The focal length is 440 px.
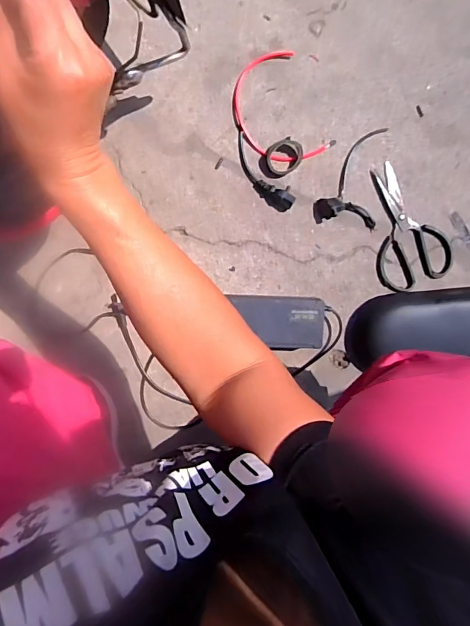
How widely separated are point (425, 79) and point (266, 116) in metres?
0.28

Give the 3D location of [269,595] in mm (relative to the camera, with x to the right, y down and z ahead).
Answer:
(17, 139, 225)

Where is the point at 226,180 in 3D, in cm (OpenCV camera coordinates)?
(-1.5, -22.4, 72.7)

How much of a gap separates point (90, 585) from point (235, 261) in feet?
1.86

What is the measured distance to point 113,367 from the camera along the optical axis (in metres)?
0.76

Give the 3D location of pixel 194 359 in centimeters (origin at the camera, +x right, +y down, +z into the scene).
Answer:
(-3.4, 3.8, 36.9)

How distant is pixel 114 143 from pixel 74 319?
0.982 ft

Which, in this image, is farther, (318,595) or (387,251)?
(387,251)

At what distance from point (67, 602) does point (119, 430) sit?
1.777 feet

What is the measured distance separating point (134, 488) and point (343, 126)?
0.66m

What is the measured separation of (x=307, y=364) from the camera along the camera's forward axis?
2.570 ft

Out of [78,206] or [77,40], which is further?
[78,206]

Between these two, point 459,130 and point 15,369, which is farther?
point 459,130

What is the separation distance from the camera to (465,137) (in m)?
0.74

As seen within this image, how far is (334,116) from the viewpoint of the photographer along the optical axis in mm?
724

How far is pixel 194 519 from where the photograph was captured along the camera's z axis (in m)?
0.27

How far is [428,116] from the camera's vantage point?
0.73 meters

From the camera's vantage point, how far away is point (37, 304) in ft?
2.38

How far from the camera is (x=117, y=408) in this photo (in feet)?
2.47

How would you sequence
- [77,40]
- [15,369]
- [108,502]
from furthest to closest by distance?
[15,369]
[108,502]
[77,40]

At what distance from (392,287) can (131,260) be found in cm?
54.8

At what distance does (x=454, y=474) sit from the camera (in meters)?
0.92

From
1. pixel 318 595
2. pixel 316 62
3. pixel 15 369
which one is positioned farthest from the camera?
pixel 316 62
